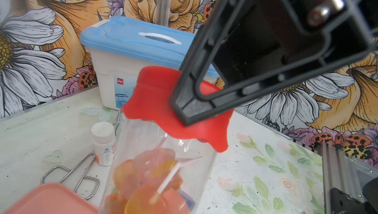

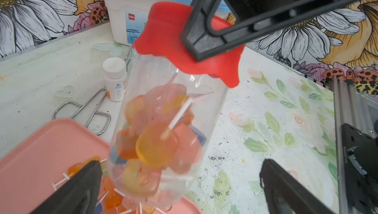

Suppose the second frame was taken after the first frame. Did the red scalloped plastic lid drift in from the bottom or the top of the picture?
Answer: the bottom
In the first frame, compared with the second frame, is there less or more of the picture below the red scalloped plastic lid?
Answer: less
